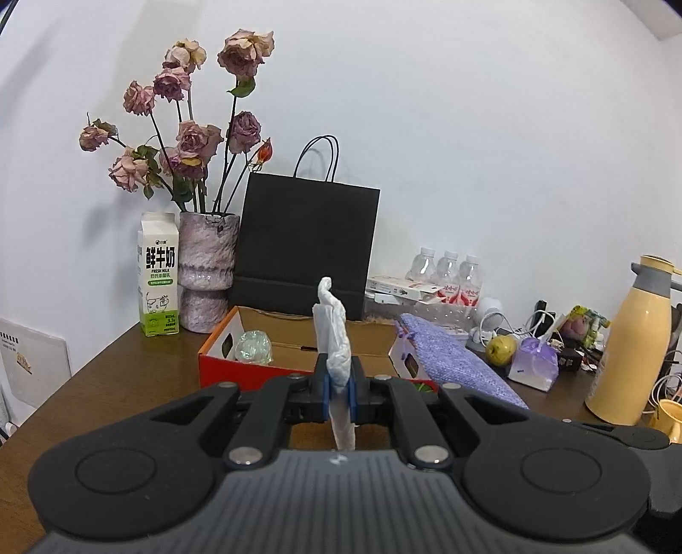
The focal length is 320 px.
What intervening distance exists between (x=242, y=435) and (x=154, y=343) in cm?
55.4

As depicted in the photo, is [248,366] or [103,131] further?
[103,131]

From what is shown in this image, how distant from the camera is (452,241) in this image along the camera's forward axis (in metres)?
0.737

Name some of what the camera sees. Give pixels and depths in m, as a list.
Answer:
- white cloth pouch (333, 341): 0.120 m

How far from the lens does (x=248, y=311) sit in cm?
58.7

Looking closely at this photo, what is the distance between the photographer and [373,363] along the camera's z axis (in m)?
0.591

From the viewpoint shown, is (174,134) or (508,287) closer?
(174,134)

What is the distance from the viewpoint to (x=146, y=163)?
443 mm

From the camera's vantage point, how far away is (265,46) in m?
0.348

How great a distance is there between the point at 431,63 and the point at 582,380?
865 millimetres

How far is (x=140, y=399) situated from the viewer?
0.345 metres

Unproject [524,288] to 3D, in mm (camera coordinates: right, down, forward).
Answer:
(524, 13, 789)

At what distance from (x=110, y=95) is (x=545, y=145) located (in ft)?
3.923

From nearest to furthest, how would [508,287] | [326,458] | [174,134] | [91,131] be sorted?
1. [326,458]
2. [91,131]
3. [174,134]
4. [508,287]

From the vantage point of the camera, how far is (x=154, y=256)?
0.508 meters

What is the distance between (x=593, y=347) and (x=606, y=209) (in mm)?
464

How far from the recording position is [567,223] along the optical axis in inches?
30.04

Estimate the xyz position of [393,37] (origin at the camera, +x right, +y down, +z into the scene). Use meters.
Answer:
(0.133, -0.610, 0.605)
